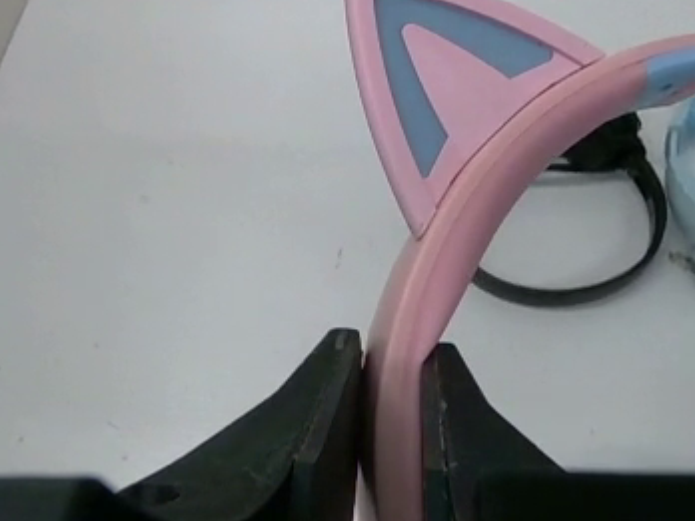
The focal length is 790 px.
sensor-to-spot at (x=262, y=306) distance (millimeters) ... 533
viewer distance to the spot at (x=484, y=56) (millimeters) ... 143
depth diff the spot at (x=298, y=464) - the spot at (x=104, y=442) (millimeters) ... -416
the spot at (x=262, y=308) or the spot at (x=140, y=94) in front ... spot at (x=262, y=308)
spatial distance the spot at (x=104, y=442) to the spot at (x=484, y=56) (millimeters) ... 428
